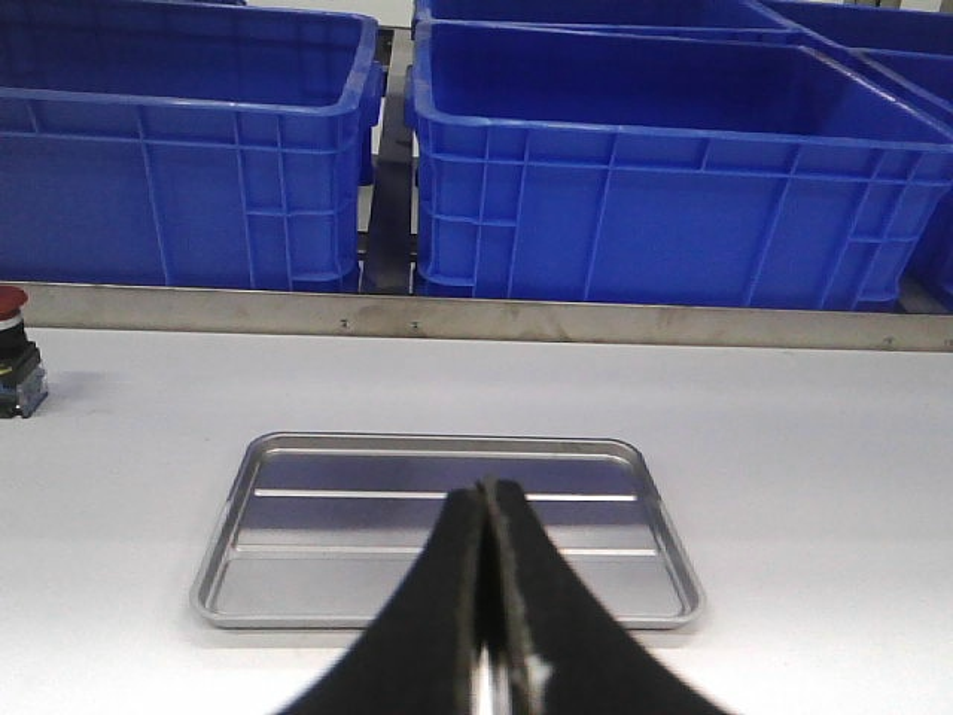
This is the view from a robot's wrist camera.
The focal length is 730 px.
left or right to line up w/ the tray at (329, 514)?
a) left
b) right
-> a
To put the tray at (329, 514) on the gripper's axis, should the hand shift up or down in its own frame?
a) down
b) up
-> a
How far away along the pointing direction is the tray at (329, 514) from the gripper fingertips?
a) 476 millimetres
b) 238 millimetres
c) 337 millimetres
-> b
